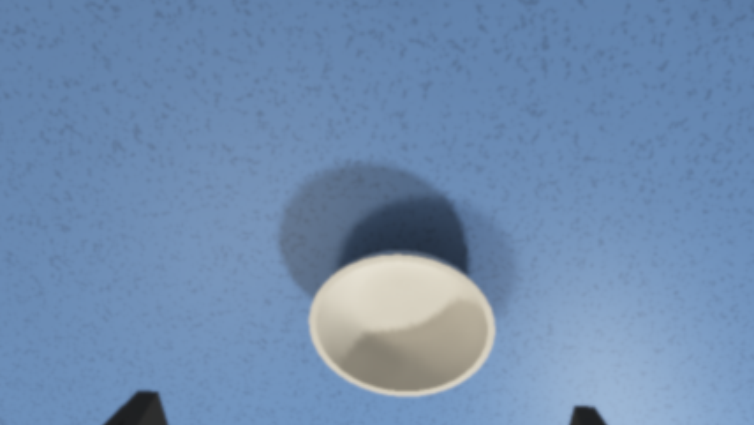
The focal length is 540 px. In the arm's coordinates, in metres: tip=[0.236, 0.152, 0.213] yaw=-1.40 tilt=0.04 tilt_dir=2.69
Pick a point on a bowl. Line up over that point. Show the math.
Bowl: at (402, 323)
Where the gripper would land: (402, 187)
Gap right in the picture ≈ 0.002 m
Gap up in the picture ≈ -0.070 m
Picture right, in the arm's axes = (cos(yaw), sin(yaw)) = (cos(-1.40), sin(-1.40)) = (0.170, -0.985)
Picture up, in the arm's axes = (-sin(yaw), cos(yaw)) = (0.985, 0.170)
Move = gap right × picture right + gap up × picture up = 0.002 × (0.170, -0.985) + (-0.070) × (0.985, 0.170) = (-0.069, -0.014) m
New position = tip + move = (0.236, 0.152) + (-0.069, -0.014) = (0.167, 0.138) m
Distance to move = √((-0.069)² + (-0.014)²) = 0.070 m
Lined up to begin with (within 0.02 m)? 0.070 ≥ 0.02, so no
